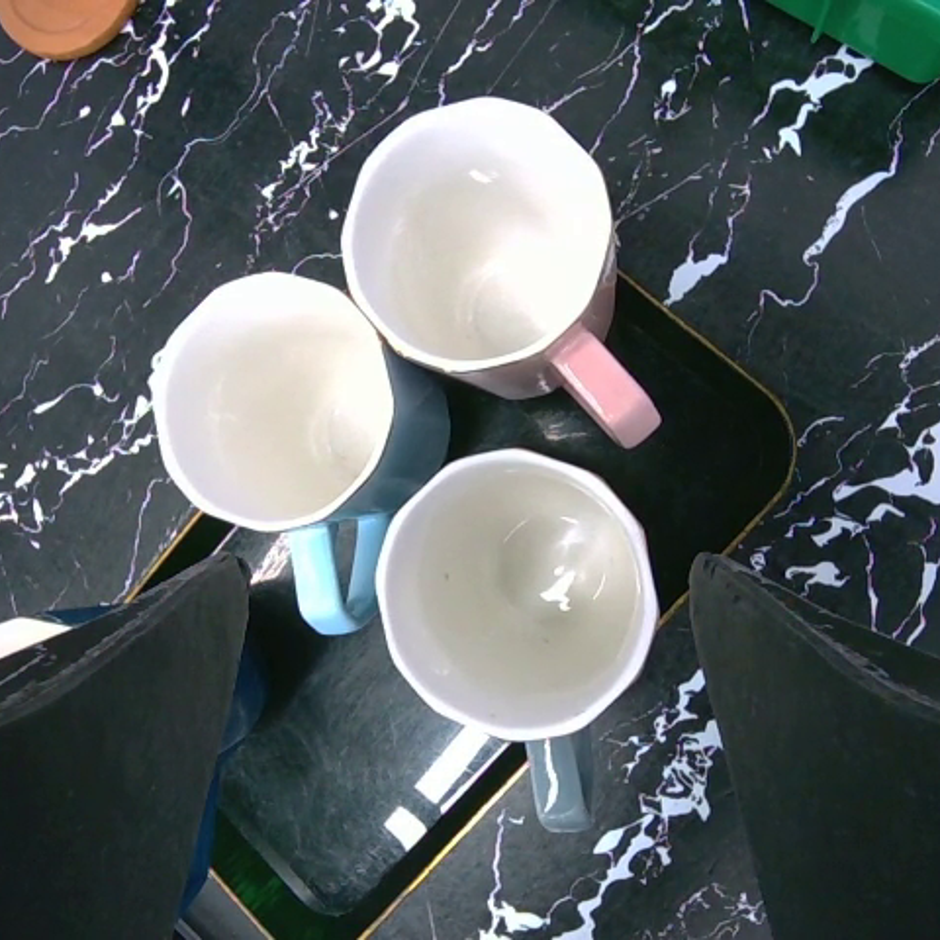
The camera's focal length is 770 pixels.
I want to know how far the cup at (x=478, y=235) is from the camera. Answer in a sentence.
The camera is 298 millimetres from the cup at (x=478, y=235).
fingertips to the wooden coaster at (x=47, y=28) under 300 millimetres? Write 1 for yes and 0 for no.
0
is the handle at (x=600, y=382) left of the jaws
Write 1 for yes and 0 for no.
0
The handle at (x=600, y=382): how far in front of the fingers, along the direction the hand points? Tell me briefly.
Around 89 millimetres forward.
